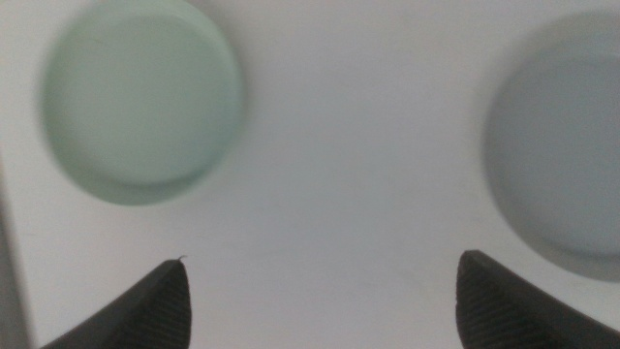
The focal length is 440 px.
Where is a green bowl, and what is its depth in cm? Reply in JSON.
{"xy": [143, 102], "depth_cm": 39.6}
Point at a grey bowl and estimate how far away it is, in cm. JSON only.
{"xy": [561, 145], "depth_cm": 35.0}
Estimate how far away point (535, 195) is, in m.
0.346
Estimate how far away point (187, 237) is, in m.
0.381
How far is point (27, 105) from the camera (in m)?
0.414
